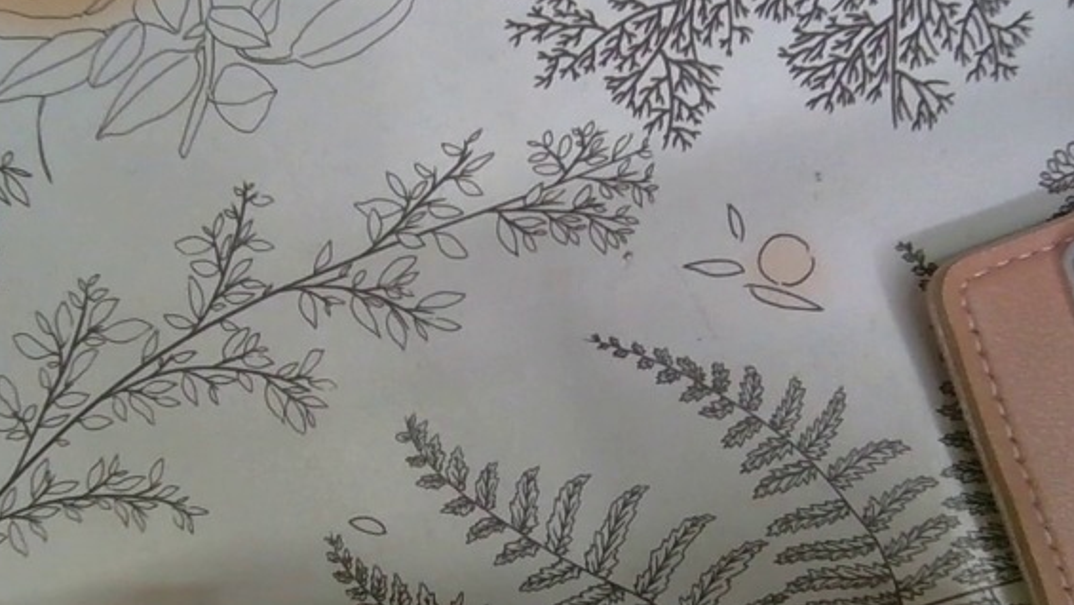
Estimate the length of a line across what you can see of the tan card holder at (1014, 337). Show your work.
True size ~ 4.7 cm
Edges: (1032, 229), (1032, 592)
Size in pixels = 592 - 229 = 363 px
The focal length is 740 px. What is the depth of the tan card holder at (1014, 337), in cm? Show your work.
Distance = focal length * true size / size in pixels = 740 * 4.7 / 363 = 9.6 cm
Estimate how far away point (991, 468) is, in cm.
9.6
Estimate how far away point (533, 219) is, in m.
0.102
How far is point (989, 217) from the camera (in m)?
0.099
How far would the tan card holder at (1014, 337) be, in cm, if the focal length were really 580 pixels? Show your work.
Distance = focal length * true size / size in pixels = 580 * 4.7 / 363 = 7.5 cm
